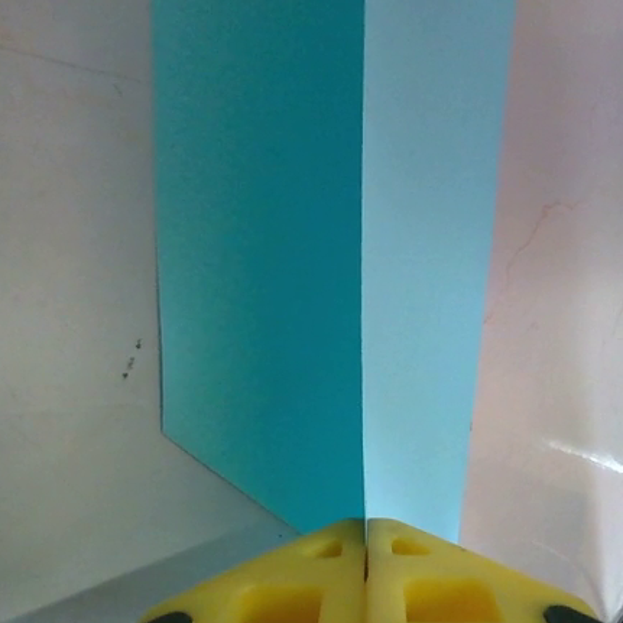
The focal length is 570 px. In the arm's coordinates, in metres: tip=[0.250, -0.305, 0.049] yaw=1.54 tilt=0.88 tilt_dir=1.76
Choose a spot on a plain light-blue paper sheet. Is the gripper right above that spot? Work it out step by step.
Plain light-blue paper sheet: pixel (330, 122)
Going straight down, the gripper lands at: (240, 482)
Error right in the image ≈ -0.006 m (as if seen from straight overhead; perspective puts the point's pixel right of the landing spot)
Error up in the image ≈ 0.066 m
Image right, in the arm's axes = (cos(yaw), sin(yaw)) = (cos(1.54), sin(1.54)) = (0.031, 1.000)
Image up, in the arm's axes = (-sin(yaw), cos(yaw)) = (-1.000, 0.031)
Move = error right * image right + error up * image up = -0.006 * (0.031, 1.000) + 0.066 * (-1.000, 0.031) = (-0.066, -0.004) m
Target = tip + move = (0.250, -0.305) + (-0.066, -0.004) = (0.184, -0.309) m
Distance to move = sqrt((-0.066)^2 + (-0.004)^2) = 0.066 m
Lined up (within 0.02 m)? 0.066 >= 0.02, so no
